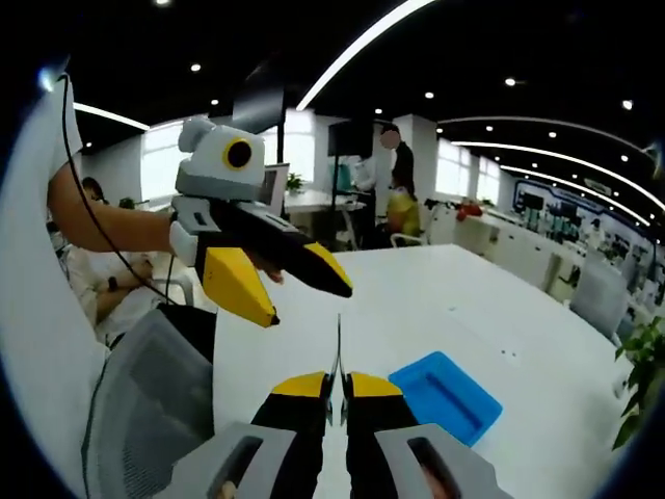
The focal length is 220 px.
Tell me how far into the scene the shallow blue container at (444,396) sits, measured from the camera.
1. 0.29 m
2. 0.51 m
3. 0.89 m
1
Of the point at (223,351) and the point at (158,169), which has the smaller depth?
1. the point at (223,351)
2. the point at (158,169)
1
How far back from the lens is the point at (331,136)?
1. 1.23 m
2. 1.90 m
2
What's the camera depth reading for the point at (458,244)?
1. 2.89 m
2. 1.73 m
1
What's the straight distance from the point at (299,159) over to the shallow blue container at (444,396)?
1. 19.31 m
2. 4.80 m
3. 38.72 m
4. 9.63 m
2
